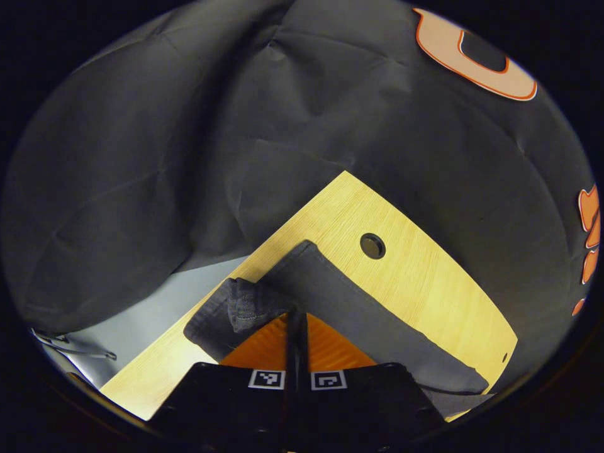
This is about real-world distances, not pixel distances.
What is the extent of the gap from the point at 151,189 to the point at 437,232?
70.4 cm

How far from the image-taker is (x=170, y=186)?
0.403 metres

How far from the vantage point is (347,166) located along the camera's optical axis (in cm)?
50.0

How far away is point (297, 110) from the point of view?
436mm

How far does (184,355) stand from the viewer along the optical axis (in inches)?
7.56

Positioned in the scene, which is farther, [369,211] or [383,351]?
[369,211]

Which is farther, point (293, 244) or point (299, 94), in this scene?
point (299, 94)

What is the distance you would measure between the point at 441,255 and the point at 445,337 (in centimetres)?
22.3

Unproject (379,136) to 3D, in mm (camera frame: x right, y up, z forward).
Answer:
(179, 236, 399)

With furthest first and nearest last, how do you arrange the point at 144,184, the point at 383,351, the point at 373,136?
the point at 373,136 > the point at 144,184 > the point at 383,351

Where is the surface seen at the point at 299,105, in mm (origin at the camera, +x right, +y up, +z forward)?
(-3, 349, 425)

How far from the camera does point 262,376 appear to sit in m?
0.064

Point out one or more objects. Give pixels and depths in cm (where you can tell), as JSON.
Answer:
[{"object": "jeans", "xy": [348, 307], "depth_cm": 28.3}, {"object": "cuff", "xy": [247, 302]}]

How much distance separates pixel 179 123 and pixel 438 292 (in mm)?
669

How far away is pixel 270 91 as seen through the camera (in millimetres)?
396

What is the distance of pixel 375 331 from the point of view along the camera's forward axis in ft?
0.881

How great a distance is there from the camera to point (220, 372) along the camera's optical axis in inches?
2.42

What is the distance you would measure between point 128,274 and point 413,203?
944mm
